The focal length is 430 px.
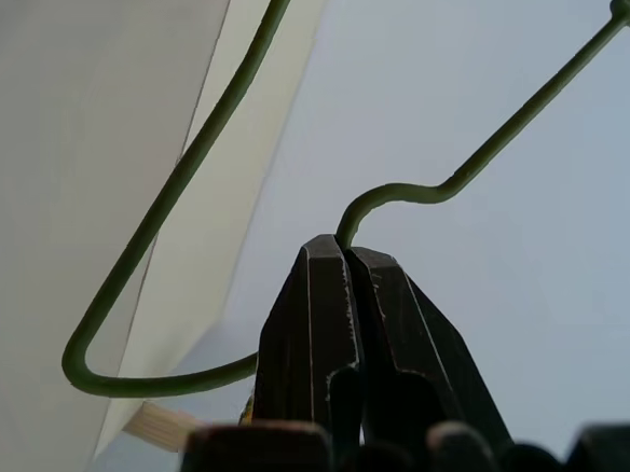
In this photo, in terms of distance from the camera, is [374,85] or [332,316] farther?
[374,85]

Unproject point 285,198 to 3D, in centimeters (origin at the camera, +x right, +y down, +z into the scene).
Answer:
(-4.5, -5.7, 65.5)

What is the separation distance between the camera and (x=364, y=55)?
61.0cm

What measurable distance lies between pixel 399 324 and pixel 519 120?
0.07m

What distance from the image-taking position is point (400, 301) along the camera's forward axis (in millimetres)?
70

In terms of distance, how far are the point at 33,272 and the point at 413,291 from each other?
8.57 inches

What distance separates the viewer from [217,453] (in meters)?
0.05

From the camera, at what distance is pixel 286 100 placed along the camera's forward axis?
593 mm

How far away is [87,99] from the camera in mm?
200

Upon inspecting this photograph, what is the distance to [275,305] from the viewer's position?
0.250 feet

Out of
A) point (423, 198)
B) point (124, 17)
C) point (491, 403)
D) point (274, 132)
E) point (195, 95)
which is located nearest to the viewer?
point (491, 403)

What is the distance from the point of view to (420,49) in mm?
602

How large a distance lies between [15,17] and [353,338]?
0.17 metres

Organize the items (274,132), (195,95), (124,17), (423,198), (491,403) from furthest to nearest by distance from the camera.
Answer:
(274,132), (195,95), (124,17), (423,198), (491,403)

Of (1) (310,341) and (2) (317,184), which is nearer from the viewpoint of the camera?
(1) (310,341)

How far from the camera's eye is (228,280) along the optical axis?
2.188 ft

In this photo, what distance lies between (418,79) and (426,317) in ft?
1.99

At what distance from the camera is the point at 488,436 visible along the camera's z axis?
58 mm

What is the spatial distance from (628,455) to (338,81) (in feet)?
2.05

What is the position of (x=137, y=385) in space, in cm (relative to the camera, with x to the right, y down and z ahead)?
(-3.9, 3.3, 9.4)

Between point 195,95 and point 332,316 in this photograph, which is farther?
point 195,95

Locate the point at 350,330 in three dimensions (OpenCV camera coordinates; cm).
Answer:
(0.5, 1.4, 6.5)
